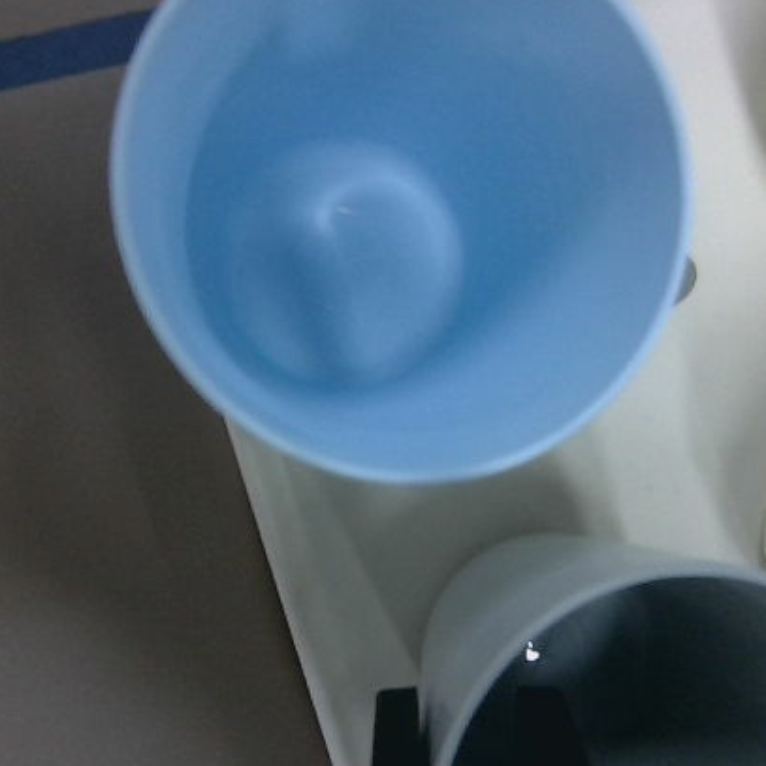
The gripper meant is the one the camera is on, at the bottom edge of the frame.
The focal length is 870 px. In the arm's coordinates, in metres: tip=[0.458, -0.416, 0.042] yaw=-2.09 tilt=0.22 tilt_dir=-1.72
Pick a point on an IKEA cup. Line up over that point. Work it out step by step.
IKEA cup: pixel (403, 191)
Spot straight below the gripper: (470, 743)
Error right in the image ≈ -0.004 m
Error up in the image ≈ 0.108 m
Image right, in the arm's axes = (cos(yaw), sin(yaw)) = (cos(-2.09), sin(-2.09)) = (-0.496, -0.868)
Image up, in the arm's axes = (-sin(yaw), cos(yaw)) = (0.868, -0.496)
Move = error right × image right + error up × image up = -0.004 × (-0.496, -0.868) + 0.108 × (0.868, -0.496) = (0.096, -0.050) m
Goal = tip + move = (0.458, -0.416) + (0.096, -0.050) = (0.554, -0.466) m
Length of the move = √(0.096² + (-0.050)²) = 0.108 m
Lined up already (within 0.02 m)? 0.108 ≥ 0.02, so no
